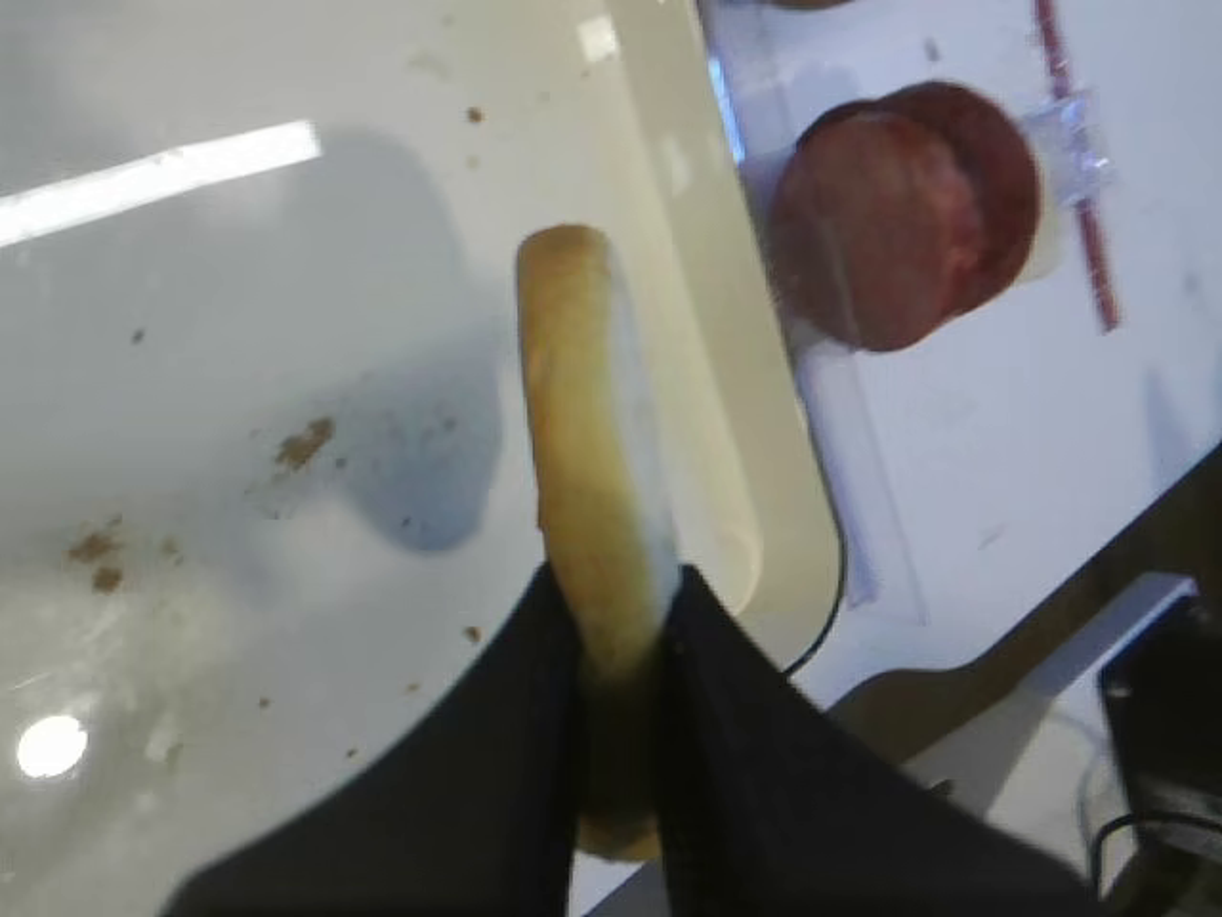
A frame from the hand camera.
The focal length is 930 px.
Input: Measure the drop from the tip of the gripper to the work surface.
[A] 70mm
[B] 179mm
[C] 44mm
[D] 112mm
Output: D
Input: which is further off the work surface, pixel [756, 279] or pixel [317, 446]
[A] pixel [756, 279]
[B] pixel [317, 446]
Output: A
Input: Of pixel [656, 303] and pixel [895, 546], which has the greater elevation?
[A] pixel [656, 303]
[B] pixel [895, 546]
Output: B
